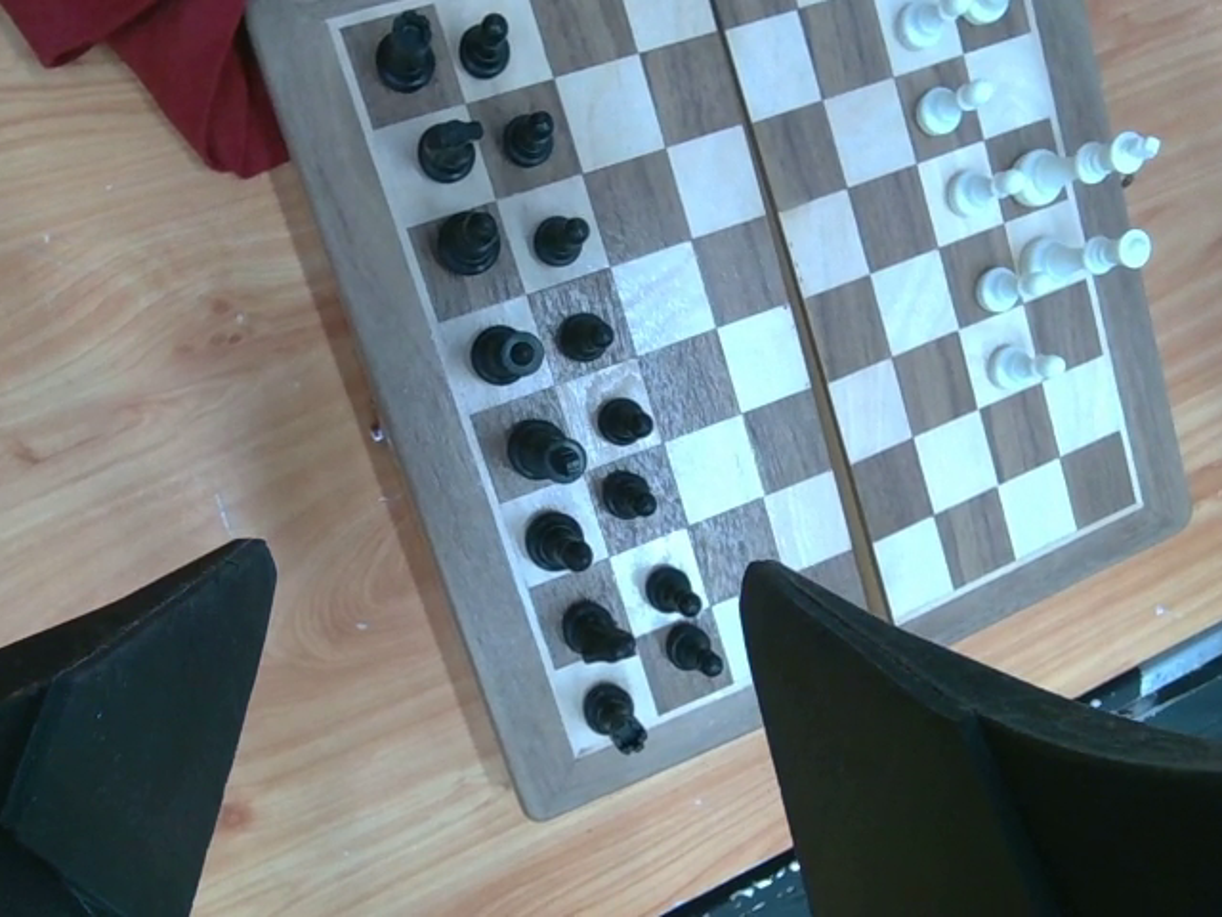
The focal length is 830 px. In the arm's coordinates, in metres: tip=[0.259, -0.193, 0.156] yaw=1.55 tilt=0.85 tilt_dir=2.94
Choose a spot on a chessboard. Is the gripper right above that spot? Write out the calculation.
Chessboard: at (821, 444)
Where the gripper would land: (432, 506)
Gap right in the picture ≈ 0.138 m
Gap up in the picture ≈ 0.022 m
Picture right, in the arm's axes = (cos(yaw), sin(yaw)) = (cos(1.55), sin(1.55)) = (0.021, 1.000)
Picture up, in the arm's axes = (-sin(yaw), cos(yaw)) = (-1.000, 0.021)
Move = gap right × picture right + gap up × picture up = 0.138 × (0.021, 1.000) + 0.022 × (-1.000, 0.021) = (-0.019, 0.138) m
Goal = tip + move = (0.259, -0.193) + (-0.019, 0.138) = (0.240, -0.055) m
Distance to move = √((-0.019)² + 0.138²) = 0.139 m
Lined up (within 0.02 m)? 0.139 ≥ 0.02, so no
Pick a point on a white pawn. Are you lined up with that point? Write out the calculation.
White pawn: at (946, 104)
Where the gripper would land: (432, 506)
Gap right in the picture ≈ 0.174 m
Gap up in the picture ≈ 0.141 m
Picture right, in the arm's axes = (cos(yaw), sin(yaw)) = (cos(1.55), sin(1.55)) = (0.021, 1.000)
Picture up, in the arm's axes = (-sin(yaw), cos(yaw)) = (-1.000, 0.021)
Move = gap right × picture right + gap up × picture up = 0.174 × (0.021, 1.000) + 0.141 × (-1.000, 0.021) = (-0.137, 0.177) m
Goal = tip + move = (0.259, -0.193) + (-0.137, 0.177) = (0.122, -0.016) m
Distance to move = √((-0.137)² + 0.177²) = 0.224 m
Lined up (within 0.02 m)? 0.224 ≥ 0.02, so no
